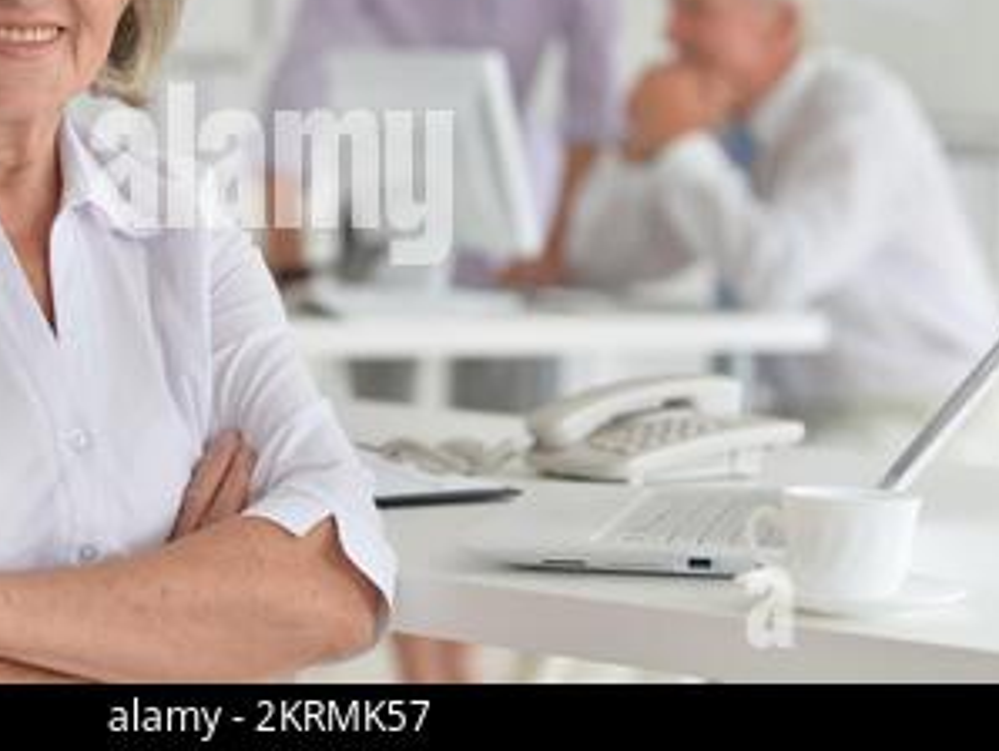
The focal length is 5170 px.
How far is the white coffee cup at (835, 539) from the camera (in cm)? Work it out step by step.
Edges: (747, 528), (918, 528)
Actual size across the line of sight ~ 8.6 cm
Size in pixels = 918 - 747 = 171 px
Distance from the camera = focal length * actual size / size in pixels = 5170 * 8.6 / 171 = 260.0 cm
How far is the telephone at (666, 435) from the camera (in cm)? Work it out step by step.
Edges: (527, 461), (800, 422)
Actual size across the line of sight ~ 16.5 cm
Size in pixels = sqrt((800 - 527)**2 + (461 - 422)**2) = 276 px
Distance from the camera = focal length * actual size / size in pixels = 5170 * 16.5 / 276 = 309.1 cm
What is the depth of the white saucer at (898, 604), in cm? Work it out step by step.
Edges: (798, 611), (963, 586)
Actual size across the line of sight ~ 8.4 cm
Size in pixels = sqrt((963 - 798)**2 + (611 - 586)**2) = 167 px
Distance from the camera = focal length * actual size / size in pixels = 5170 * 8.4 / 167 = 260.0 cm
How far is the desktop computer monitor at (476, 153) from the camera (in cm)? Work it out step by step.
Edges: (329, 105), (515, 106)
Actual size across the line of sight ~ 17.6 cm
Size in pixels = sqrt((515 - 329)**2 + (106 - 105)**2) = 186 px
Distance from the camera = focal length * actual size / size in pixels = 5170 * 17.6 / 186 = 489.2 cm
